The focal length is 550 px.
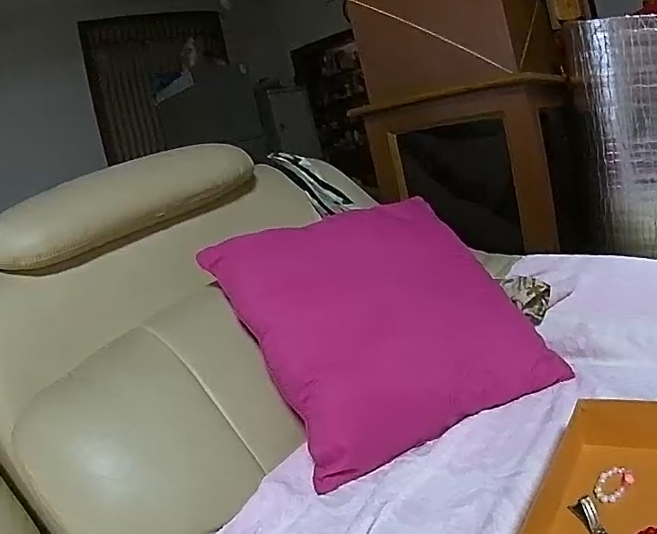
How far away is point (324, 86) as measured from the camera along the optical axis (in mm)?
4873

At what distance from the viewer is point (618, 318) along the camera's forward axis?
0.779 meters

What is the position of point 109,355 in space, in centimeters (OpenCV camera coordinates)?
(-29.3, 10.4, 68.8)

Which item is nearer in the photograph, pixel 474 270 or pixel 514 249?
pixel 474 270

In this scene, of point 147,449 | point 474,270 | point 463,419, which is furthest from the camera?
point 474,270

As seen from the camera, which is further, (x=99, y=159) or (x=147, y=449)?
(x=99, y=159)

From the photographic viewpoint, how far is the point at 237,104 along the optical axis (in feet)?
14.943

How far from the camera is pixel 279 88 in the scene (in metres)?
4.915

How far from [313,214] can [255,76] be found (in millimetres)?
4365

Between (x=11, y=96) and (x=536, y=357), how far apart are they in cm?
431.1

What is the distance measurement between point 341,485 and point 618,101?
3.432ft

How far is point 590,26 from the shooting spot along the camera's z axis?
1088 mm

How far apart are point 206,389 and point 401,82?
857 millimetres

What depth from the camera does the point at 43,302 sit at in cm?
71.3

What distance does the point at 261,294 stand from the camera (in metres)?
0.715

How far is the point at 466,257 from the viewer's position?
81.9cm

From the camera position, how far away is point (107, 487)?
577mm

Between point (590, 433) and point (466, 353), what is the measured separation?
202mm

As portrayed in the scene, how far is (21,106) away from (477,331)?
4.218m

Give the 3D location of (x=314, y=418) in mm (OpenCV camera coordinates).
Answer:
(-18, 178, 637)

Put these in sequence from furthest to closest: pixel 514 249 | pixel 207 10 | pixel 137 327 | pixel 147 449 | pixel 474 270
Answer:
1. pixel 207 10
2. pixel 514 249
3. pixel 474 270
4. pixel 137 327
5. pixel 147 449

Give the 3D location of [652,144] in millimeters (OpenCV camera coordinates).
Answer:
(719, -322, 1093)

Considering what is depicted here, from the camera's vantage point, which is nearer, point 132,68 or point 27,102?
point 27,102
